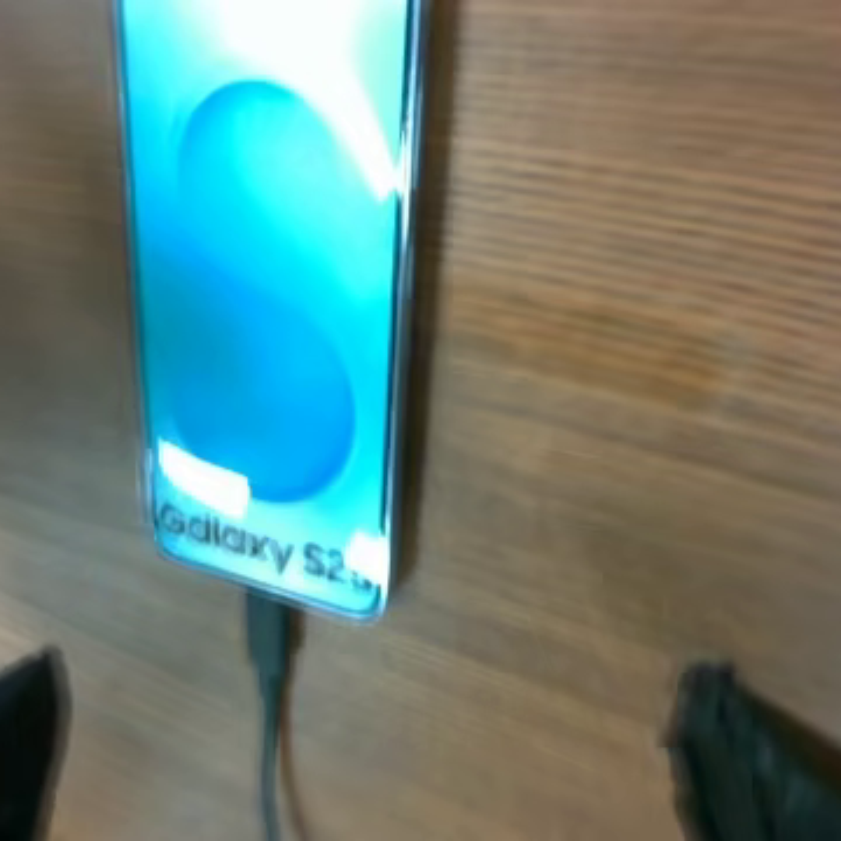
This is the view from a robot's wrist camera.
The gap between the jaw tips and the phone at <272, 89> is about 11.6 centimetres.
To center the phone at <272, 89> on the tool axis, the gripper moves 2.0 centimetres left and 6.8 centimetres up.
